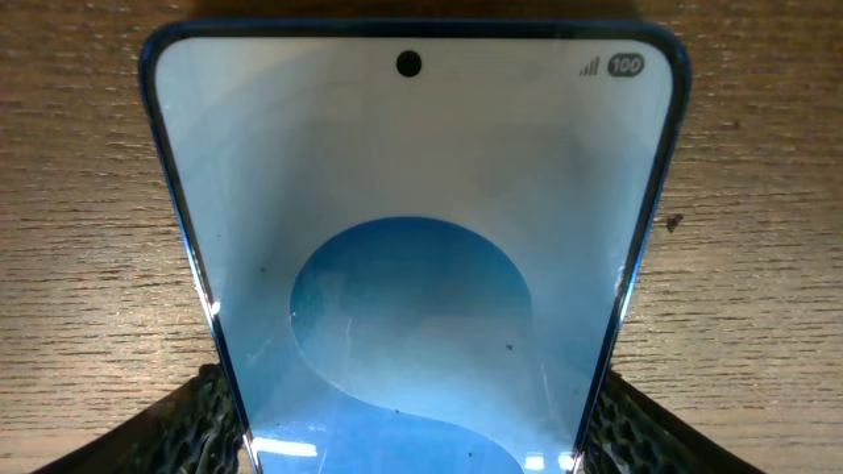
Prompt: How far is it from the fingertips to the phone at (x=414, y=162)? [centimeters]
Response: Something like 5.6 cm.

